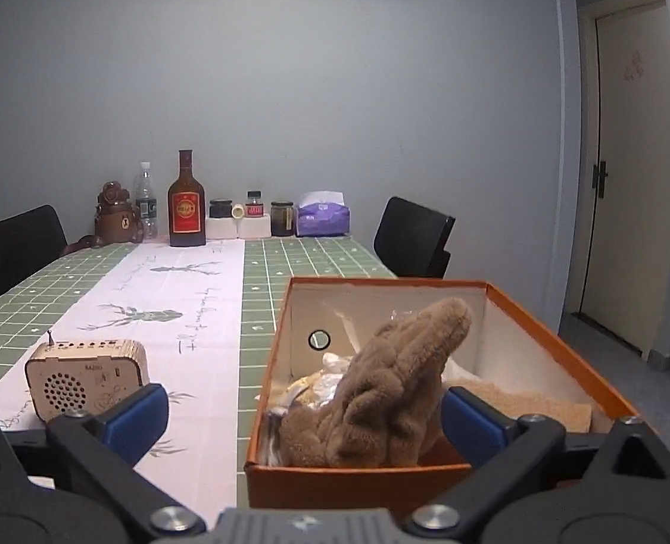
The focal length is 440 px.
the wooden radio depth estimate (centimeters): 34.6
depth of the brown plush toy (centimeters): 20.4
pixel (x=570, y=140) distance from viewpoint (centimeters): 144.2
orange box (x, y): (x=552, y=353)
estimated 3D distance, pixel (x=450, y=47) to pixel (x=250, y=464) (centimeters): 144.4
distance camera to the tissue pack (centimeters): 125.8
